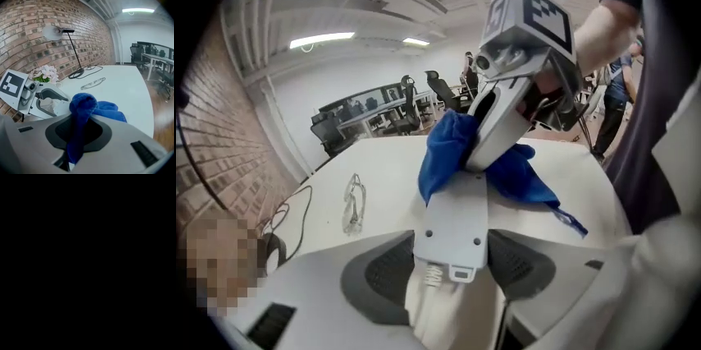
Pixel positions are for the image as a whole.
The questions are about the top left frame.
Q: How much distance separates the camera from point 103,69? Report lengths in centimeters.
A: 44.7 centimeters
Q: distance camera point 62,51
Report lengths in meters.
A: 0.407 meters
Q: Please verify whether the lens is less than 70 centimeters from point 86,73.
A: yes
